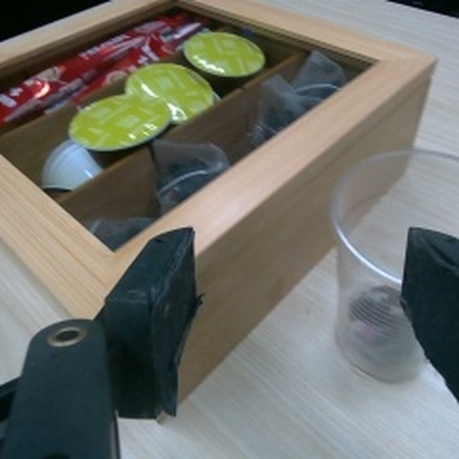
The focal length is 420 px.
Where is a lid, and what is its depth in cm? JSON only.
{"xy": [220, 52], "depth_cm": 27.3}
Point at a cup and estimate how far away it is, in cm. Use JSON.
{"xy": [419, 188], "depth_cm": 18.0}
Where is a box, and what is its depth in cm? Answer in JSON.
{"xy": [257, 215], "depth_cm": 16.7}
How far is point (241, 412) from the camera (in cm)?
19.5
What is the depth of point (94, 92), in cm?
24.6
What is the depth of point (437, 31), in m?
0.454
